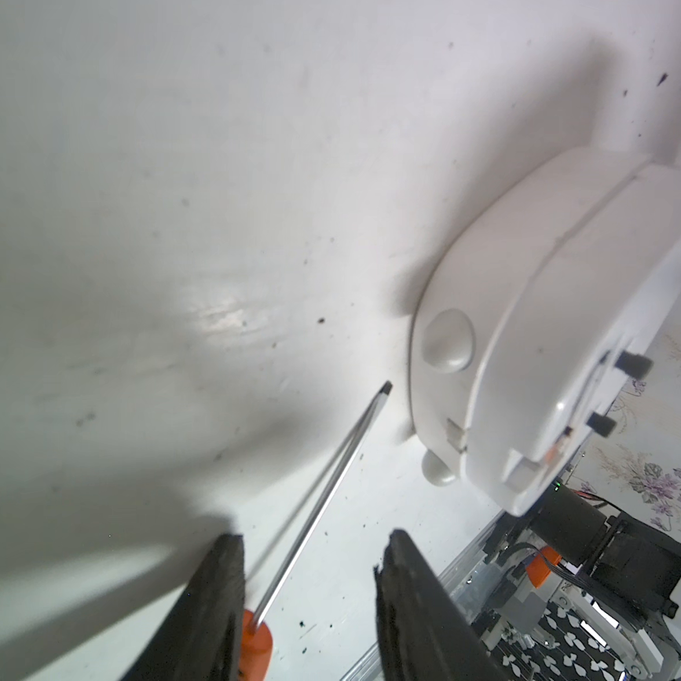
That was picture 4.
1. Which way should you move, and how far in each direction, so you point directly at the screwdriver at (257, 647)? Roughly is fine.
Approximately 15 millimetres left and 31 millimetres down.
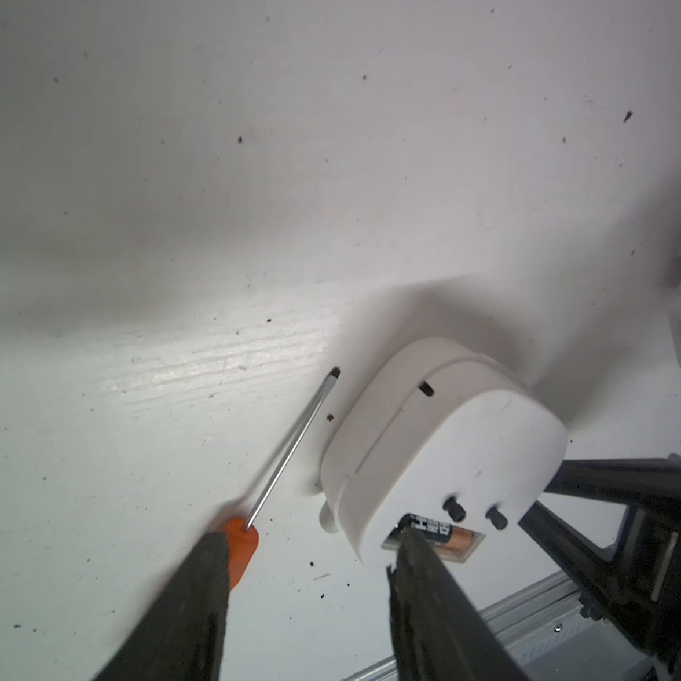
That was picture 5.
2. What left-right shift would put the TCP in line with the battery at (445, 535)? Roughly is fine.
Just about 54 millimetres right.
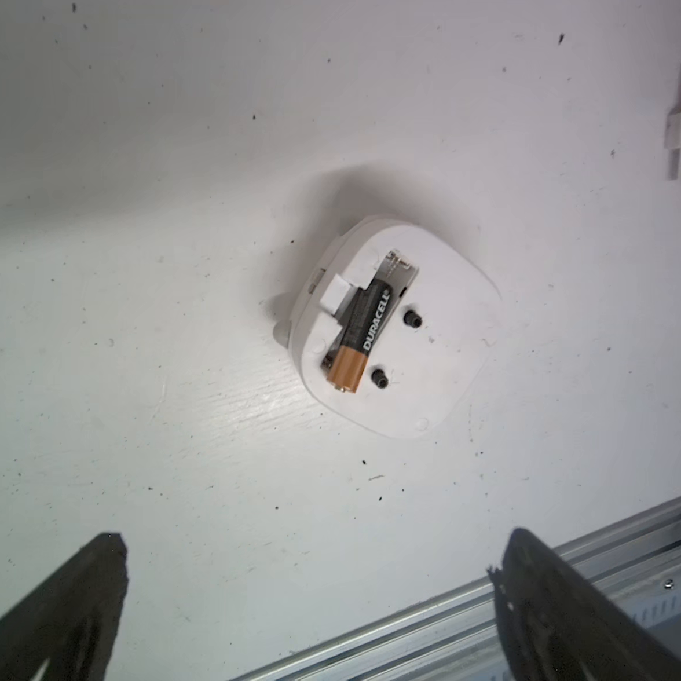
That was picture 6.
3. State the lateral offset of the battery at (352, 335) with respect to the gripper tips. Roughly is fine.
Roughly 16 millimetres right.
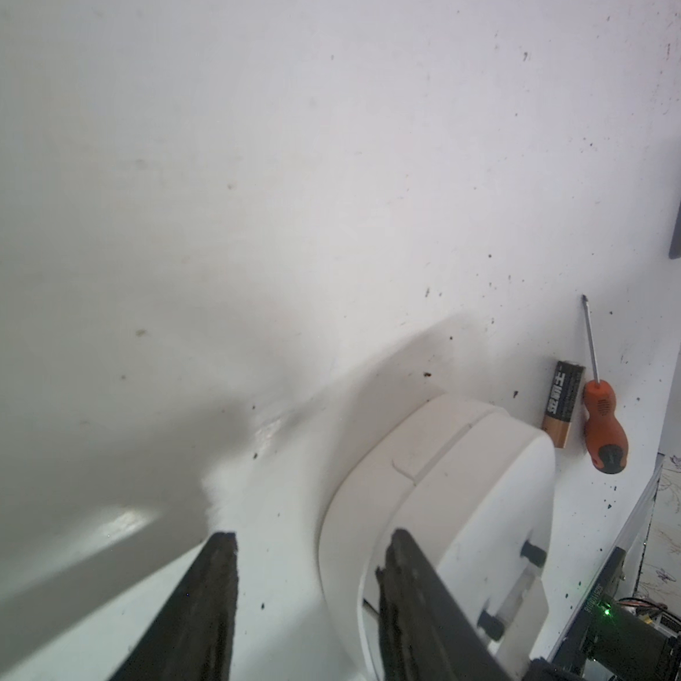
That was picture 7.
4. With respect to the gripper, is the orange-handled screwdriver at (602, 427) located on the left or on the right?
I'm going with right.
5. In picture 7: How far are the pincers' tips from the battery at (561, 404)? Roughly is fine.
It's 202 millimetres.
